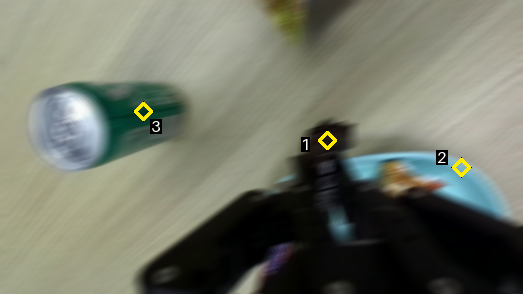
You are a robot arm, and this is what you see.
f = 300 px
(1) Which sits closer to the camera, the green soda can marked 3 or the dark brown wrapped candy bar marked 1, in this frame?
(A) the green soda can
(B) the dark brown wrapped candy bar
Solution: B
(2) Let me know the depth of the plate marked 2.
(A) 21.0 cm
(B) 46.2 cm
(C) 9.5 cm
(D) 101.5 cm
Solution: A
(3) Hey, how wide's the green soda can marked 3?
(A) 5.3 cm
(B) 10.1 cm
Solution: A
